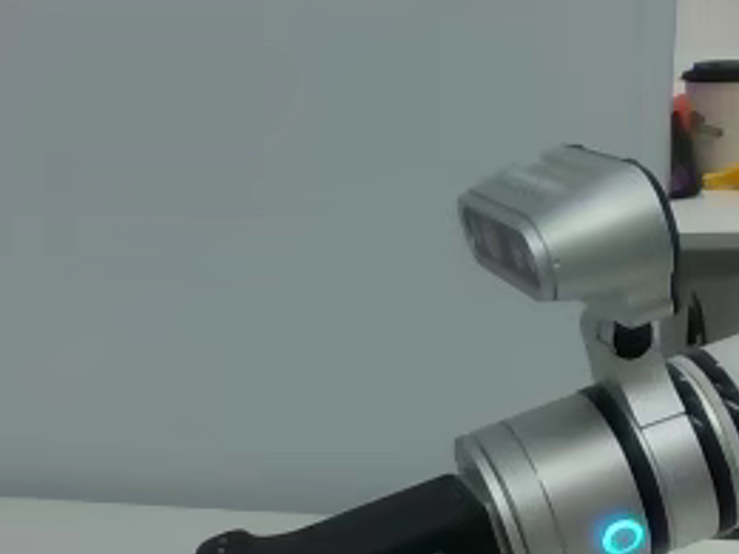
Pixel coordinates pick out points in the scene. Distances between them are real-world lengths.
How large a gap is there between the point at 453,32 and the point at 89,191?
195 millimetres

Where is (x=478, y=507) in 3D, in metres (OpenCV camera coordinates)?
(0.034, 0.072, 0.540)

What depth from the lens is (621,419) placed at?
0.542 metres

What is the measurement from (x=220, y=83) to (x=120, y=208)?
0.081 meters

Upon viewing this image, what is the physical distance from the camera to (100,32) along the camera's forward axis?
83.2 cm

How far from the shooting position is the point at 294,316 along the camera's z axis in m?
0.854

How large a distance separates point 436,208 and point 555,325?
8.0cm

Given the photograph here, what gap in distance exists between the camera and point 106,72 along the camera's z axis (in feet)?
2.744

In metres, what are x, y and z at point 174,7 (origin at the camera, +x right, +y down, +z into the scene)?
(-0.093, -0.129, 0.825)

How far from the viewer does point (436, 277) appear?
841 mm

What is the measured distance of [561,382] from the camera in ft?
2.776

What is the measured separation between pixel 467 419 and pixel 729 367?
0.316 meters

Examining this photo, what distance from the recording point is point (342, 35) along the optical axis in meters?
0.818

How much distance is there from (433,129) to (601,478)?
319mm

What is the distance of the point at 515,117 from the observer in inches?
32.22

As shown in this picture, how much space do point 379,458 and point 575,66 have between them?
0.215m

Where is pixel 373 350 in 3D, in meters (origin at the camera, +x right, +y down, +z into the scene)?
(0.002, 0.036, 0.853)

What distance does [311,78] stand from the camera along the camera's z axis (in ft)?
2.706
